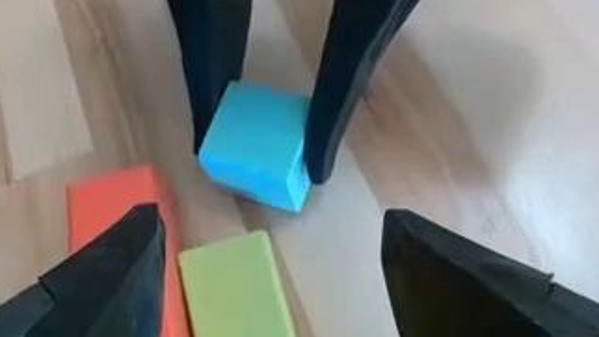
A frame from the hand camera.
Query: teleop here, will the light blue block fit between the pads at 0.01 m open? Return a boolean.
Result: False
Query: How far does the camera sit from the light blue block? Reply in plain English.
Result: About 0.186 m from the camera.
